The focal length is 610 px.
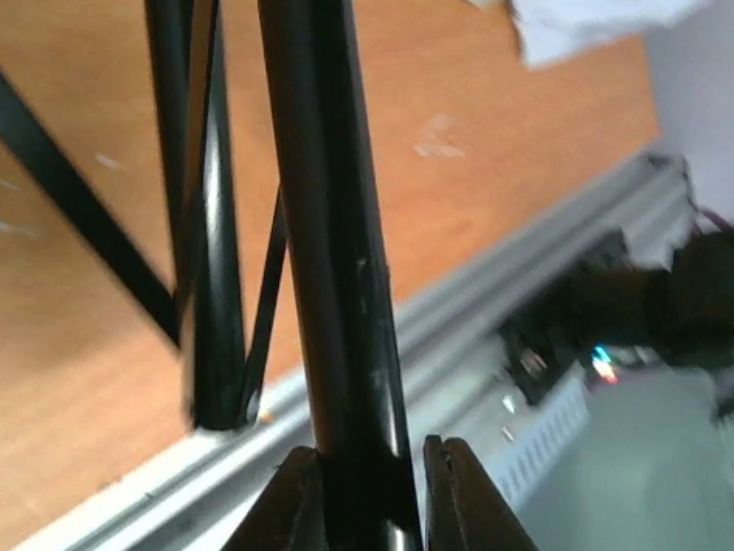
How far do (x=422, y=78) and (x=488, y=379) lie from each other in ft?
0.628

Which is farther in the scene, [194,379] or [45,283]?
[45,283]

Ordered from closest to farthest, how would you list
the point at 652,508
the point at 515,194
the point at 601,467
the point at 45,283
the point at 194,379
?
the point at 194,379, the point at 45,283, the point at 515,194, the point at 601,467, the point at 652,508

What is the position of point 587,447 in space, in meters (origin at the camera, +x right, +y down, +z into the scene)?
(0.174, 0.136, 0.478)

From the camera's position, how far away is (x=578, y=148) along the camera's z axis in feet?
1.612

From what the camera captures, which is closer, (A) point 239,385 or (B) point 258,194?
(A) point 239,385

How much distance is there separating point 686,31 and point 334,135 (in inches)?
26.52

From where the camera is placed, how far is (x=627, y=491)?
52.9cm

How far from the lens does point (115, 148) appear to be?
227 millimetres

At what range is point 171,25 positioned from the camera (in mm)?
136

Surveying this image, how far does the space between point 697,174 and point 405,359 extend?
1.618 feet

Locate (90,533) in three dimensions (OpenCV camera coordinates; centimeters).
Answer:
(-9.8, 9.2, 21.9)

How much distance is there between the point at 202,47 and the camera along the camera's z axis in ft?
0.429

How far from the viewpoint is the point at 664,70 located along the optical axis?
2.100 feet

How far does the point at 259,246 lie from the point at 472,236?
6.35 inches

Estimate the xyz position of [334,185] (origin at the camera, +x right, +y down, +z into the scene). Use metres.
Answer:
(-0.004, -0.011, 0.077)

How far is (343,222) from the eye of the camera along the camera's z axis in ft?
0.254

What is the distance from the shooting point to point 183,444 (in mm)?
245

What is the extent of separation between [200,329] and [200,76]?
60mm

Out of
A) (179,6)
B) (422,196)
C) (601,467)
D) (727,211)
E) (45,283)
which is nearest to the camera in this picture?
(179,6)

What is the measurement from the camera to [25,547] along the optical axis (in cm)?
20.4

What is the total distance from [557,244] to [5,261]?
38.2cm

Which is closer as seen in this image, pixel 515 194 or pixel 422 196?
pixel 422 196
